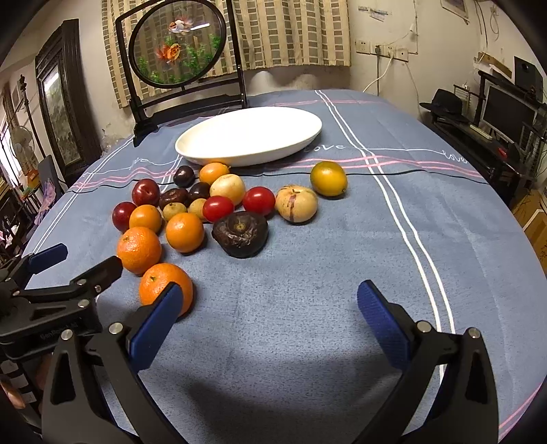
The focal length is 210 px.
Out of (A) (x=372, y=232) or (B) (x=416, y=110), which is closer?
(A) (x=372, y=232)

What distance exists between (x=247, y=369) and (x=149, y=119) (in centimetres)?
69.5

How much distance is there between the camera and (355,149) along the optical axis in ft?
0.910

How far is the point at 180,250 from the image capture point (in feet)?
0.580

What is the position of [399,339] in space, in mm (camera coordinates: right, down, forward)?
(49, 45, 60)

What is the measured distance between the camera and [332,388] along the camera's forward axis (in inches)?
3.63

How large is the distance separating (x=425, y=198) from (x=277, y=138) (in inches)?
10.03

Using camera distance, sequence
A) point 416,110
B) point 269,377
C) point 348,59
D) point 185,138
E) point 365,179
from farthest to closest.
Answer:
1. point 416,110
2. point 348,59
3. point 185,138
4. point 365,179
5. point 269,377

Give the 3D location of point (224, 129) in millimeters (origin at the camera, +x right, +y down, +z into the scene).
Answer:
(-96, -196, 404)

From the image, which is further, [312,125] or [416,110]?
[416,110]

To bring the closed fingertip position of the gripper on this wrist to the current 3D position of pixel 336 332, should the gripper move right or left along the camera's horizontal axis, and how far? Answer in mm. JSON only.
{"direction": "right", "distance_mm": 42}

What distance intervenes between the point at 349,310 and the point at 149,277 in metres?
0.143

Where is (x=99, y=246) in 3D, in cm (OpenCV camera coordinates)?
(-22.4, 3.1, 20.7)

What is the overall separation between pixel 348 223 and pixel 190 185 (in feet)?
0.710

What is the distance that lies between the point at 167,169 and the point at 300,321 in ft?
1.060

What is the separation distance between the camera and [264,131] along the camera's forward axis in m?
0.375

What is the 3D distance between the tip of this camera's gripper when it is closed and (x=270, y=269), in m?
0.034

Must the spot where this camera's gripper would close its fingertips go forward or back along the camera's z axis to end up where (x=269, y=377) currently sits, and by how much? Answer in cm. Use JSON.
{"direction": "back", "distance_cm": 2.6}

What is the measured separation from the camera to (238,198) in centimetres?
21.8

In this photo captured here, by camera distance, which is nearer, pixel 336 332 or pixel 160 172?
pixel 336 332

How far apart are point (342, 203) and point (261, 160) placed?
0.378 ft

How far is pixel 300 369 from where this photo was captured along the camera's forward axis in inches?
4.12

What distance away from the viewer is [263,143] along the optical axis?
0.335m

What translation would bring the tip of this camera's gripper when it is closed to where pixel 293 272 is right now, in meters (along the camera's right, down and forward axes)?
(0.017, 0.001, 0.030)

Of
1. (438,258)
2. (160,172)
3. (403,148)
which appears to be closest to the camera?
(438,258)

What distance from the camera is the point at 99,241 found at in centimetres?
21.5

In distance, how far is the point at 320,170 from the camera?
210 millimetres
